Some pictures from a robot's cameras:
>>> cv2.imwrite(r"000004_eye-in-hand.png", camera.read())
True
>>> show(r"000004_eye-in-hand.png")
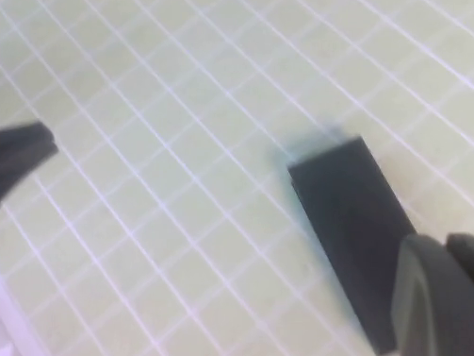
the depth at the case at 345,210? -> 46.5 cm
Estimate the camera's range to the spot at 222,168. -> 54.8 cm
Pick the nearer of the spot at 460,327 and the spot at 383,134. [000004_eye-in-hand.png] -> the spot at 460,327
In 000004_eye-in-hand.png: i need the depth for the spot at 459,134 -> 50.9 cm
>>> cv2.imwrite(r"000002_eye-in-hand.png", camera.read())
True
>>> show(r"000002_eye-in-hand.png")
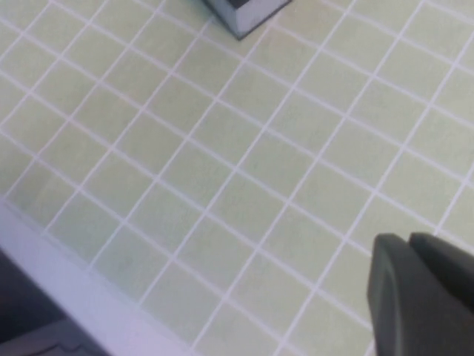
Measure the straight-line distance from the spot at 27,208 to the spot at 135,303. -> 12.5 cm
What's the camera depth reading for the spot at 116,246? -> 35.7 cm
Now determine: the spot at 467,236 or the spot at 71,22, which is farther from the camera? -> the spot at 71,22
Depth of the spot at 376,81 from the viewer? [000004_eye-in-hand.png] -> 54.3 cm
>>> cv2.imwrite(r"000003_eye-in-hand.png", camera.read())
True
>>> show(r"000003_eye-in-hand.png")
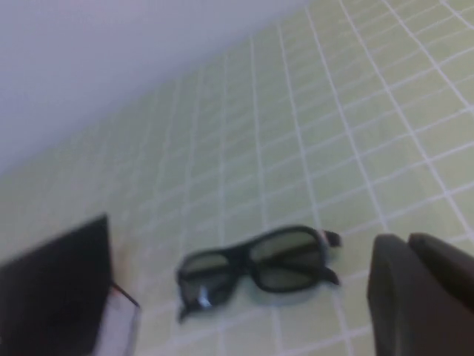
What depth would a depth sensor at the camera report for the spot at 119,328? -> 39.8 cm
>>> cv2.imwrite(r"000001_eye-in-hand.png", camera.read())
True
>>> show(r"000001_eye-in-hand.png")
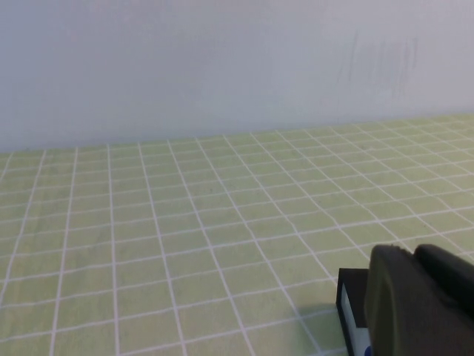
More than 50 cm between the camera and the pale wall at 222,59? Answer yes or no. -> yes
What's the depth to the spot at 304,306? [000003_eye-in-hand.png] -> 33.8 cm
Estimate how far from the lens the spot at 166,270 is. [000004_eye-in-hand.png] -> 52.3 cm
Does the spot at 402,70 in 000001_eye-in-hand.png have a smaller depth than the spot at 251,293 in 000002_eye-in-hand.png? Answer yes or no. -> no
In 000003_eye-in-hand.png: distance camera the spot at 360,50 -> 56.3 cm
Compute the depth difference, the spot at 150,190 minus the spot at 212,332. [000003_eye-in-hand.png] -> 21.5 cm
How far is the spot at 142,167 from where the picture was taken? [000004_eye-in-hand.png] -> 56.6 cm
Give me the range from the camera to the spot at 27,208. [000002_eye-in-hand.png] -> 37.7 cm
